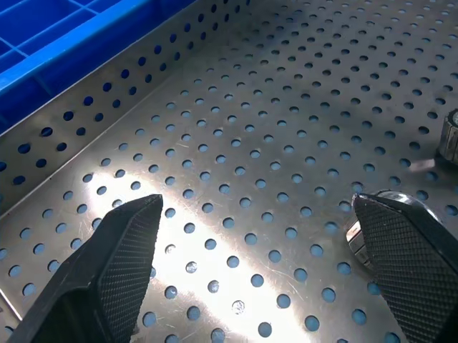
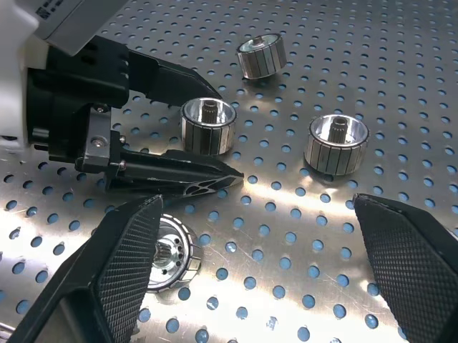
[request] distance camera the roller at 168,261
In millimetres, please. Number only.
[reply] 144
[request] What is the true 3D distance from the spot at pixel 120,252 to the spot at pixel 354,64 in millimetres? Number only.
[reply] 270
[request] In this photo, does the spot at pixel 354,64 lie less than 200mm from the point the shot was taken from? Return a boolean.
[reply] False
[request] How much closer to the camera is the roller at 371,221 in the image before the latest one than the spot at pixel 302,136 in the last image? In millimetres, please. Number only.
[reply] 120
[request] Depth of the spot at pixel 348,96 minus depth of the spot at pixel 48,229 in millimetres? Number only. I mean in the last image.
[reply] 69
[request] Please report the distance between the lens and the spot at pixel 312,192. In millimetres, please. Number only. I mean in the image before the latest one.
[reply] 175
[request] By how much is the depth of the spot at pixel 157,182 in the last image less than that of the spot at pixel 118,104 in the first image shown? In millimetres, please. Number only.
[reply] 66
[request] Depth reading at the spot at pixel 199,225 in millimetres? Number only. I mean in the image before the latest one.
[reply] 169
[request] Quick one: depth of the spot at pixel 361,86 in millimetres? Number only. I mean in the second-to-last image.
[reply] 221
